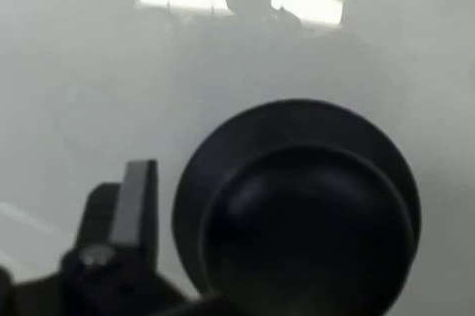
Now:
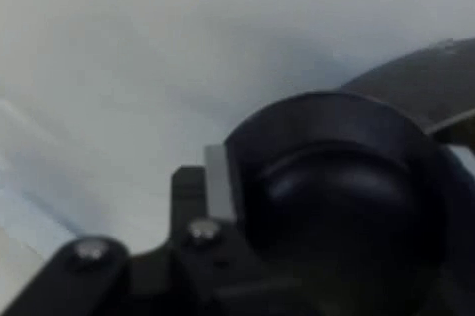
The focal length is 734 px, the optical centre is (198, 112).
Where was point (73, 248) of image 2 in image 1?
on the gripper
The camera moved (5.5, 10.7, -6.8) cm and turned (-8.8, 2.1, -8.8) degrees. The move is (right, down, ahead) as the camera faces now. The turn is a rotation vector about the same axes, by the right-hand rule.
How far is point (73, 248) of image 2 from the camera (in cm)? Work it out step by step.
In image 1: it moves with the camera, so can't triangulate
Depth ≈ 11.6 cm
